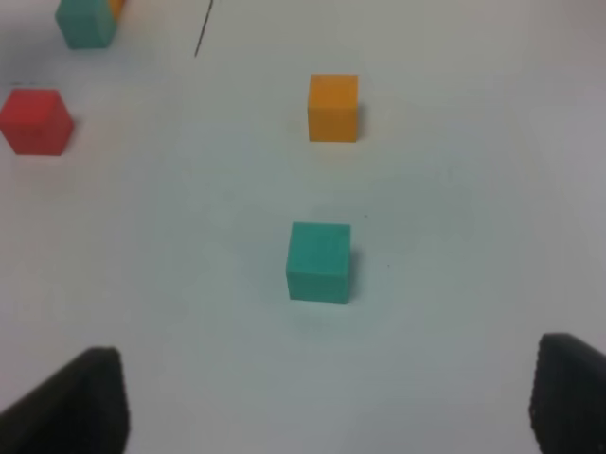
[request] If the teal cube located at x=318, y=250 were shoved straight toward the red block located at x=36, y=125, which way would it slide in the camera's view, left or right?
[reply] Left.
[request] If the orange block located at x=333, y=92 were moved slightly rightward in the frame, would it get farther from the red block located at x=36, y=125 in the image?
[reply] Yes.
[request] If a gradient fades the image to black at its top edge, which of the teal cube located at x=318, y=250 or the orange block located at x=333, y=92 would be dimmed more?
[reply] The orange block.
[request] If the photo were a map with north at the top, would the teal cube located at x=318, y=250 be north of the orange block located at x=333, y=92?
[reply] No.
